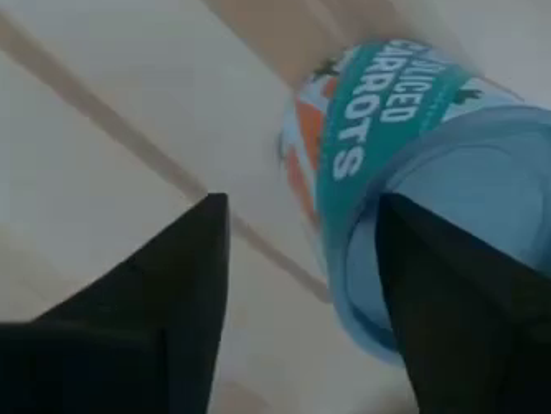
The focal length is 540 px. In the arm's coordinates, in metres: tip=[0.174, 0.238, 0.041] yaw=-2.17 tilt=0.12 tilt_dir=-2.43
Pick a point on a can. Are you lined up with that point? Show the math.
Can: at (403, 126)
Where the gripper would land: (303, 221)
Gap right in the image ≈ 0.018 m
Gap up in the image ≈ 0.022 m
Image right, in the arm's axes = (cos(yaw), sin(yaw)) = (cos(-2.17), sin(-2.17)) = (-0.564, -0.826)
Image up, in the arm's axes = (-sin(yaw), cos(yaw)) = (0.826, -0.564)
Move = gap right × image right + gap up × image up = 0.018 × (-0.564, -0.826) + 0.022 × (0.826, -0.564) = (0.008, -0.027) m
Goal = tip + move = (0.174, 0.238) + (0.008, -0.027) = (0.182, 0.211) m
Distance to move = √(0.008² + (-0.027)²) = 0.028 m
Lined up (within 0.02 m)? 0.028 ≥ 0.02, so no
